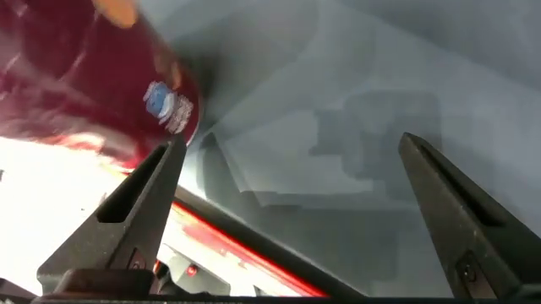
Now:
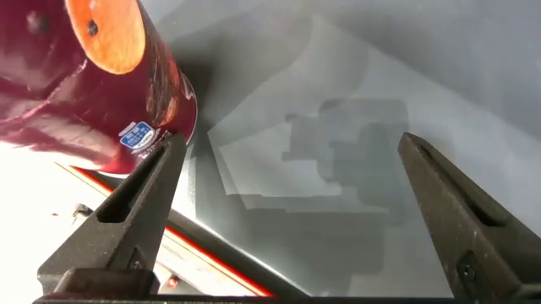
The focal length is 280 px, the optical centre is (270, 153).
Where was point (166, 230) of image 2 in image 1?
hidden
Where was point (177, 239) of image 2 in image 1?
hidden
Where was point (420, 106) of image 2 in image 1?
[383, 53]
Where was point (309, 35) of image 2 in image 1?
out of view
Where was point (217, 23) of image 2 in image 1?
out of view
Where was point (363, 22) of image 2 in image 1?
out of view
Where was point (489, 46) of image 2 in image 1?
out of view
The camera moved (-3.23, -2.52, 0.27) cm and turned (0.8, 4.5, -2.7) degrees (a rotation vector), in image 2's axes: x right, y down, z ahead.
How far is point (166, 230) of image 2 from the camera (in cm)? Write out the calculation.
In image 1: hidden, so can't triangulate
Depth: about 13.6 cm
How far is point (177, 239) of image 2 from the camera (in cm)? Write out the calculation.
In image 1: hidden, so can't triangulate
Depth: about 13.8 cm
